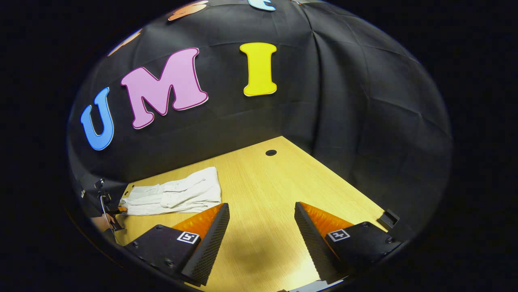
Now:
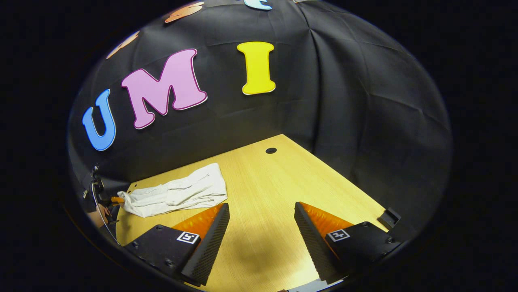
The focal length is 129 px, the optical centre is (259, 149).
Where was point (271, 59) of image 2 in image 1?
[273, 60]
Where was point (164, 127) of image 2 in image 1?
[164, 127]
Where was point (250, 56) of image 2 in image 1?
[253, 57]
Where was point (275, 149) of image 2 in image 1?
[275, 151]
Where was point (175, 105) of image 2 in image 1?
[175, 105]
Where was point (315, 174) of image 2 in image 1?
[315, 177]
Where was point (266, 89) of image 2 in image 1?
[268, 91]
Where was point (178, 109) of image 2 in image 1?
[178, 109]
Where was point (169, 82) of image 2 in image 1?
[169, 82]
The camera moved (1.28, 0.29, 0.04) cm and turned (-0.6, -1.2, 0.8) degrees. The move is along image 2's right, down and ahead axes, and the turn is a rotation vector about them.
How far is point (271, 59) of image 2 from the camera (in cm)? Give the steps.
Same point in image 1: (273, 60)
Lens distortion: too large to triangulate
Depth ≈ 49.8 cm
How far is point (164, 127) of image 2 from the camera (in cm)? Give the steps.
Same point in image 1: (164, 127)
Lens distortion: too large to triangulate
Depth ≈ 48.0 cm
